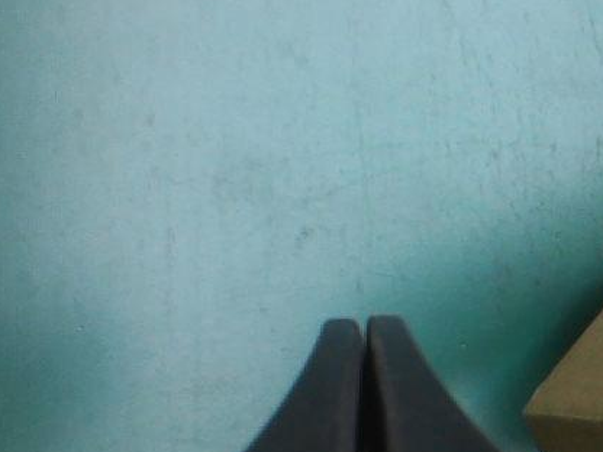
checking depth order, the spot at <52, 374> or the spot at <468, 76> nearer the camera?
The closer one is the spot at <52, 374>.
How far from the camera would you say the spot at <16, 31> is? I need it in cm.
Its depth is about 27.9 cm.
How much farther off is the spot at <399, 258> than the spot at <136, 361>? I need it in cm.
The gap is 5.0 cm.
What's the depth of the spot at <515, 280> in this frame? I need it in cm.
The camera is 35.6 cm from the spot at <515, 280>.
Distance from the spot at <136, 361> to the spot at <52, 374>? I need it in cm.
Somewhere around 2.9 cm.
